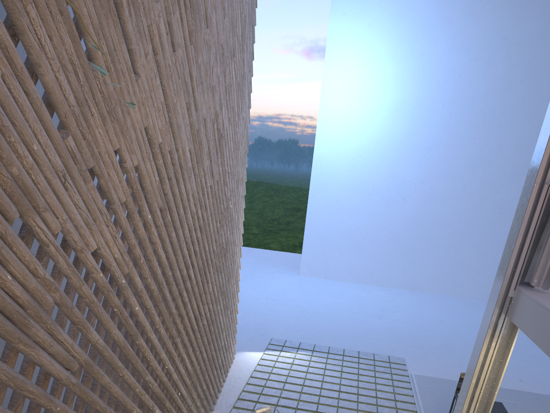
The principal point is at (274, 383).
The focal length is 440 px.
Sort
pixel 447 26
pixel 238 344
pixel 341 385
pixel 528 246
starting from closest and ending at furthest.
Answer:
pixel 528 246
pixel 341 385
pixel 238 344
pixel 447 26

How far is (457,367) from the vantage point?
198 inches

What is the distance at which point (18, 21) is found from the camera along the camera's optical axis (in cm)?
80

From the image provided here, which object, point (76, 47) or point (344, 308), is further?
point (344, 308)

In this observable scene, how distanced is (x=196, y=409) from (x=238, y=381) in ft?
3.27

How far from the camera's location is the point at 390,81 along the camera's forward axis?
7.13 m

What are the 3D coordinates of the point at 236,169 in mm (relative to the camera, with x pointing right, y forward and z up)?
(-296, 3358, 1634)

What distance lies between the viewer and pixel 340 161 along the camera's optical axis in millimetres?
7726

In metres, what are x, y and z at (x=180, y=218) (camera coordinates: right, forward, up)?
(-0.43, 2.04, 0.76)

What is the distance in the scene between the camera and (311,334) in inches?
219

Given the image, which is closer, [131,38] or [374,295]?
[131,38]

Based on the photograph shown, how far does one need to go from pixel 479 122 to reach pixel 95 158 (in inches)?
314

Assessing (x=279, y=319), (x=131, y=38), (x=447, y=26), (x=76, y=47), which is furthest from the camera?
(x=447, y=26)

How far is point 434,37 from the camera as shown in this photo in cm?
680

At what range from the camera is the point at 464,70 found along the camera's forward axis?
272 inches

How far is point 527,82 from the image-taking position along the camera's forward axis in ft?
22.4

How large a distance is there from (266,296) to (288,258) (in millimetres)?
3623

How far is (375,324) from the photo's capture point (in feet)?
20.5

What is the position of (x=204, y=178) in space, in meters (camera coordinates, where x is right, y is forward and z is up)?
(-0.39, 2.42, 1.13)

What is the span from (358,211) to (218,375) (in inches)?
221

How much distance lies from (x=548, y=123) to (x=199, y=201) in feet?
5.62

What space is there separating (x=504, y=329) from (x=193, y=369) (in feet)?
6.19

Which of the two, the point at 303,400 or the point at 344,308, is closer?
the point at 303,400
